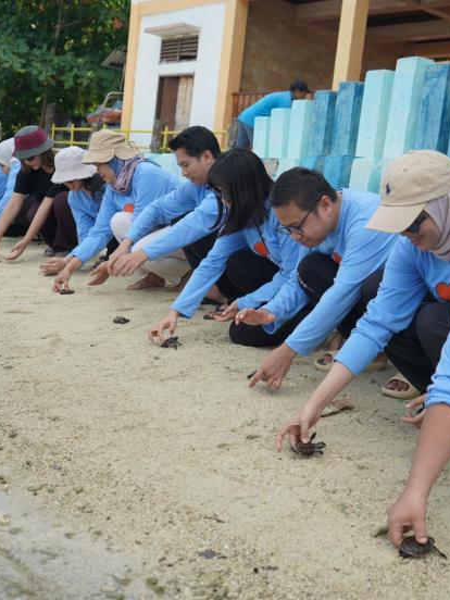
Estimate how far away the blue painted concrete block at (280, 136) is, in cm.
587.9
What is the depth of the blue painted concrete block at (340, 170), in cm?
498.8
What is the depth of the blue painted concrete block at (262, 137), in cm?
610.9
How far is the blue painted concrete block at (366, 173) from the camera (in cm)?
471.9
